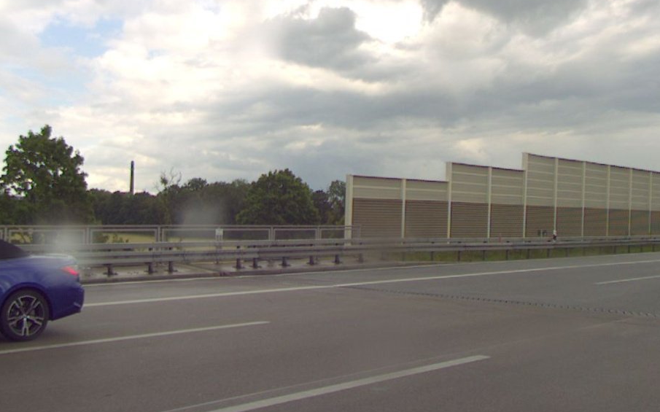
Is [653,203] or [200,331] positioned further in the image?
[653,203]

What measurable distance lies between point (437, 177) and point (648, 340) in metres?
28.9

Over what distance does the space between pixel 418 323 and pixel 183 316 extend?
11.7 feet

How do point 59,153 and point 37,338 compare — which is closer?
point 37,338

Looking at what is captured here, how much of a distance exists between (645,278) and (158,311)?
14015mm

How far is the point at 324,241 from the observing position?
88.9ft

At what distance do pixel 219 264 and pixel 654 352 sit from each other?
14855 millimetres

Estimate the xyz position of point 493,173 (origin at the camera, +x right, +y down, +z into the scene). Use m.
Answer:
(8.97, -1.73, 42.14)

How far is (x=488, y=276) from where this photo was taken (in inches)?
807

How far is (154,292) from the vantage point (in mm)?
14711

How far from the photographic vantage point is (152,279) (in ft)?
58.2

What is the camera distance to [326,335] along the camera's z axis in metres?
9.50

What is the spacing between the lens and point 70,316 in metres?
9.40

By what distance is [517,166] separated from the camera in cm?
4434

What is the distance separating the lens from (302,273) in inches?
819

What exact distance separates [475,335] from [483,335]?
114mm

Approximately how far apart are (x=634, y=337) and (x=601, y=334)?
44 cm

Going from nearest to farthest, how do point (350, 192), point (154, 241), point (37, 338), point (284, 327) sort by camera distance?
point (37, 338) → point (284, 327) → point (154, 241) → point (350, 192)

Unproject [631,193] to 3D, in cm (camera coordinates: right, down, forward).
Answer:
(2186, -84, 5682)

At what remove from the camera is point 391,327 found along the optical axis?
34.2 ft

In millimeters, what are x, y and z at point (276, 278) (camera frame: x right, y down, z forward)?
(-1409, 1811, 18691)

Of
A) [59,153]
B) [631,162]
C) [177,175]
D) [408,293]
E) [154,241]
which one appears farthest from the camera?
[177,175]

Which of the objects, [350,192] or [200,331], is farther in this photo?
[350,192]
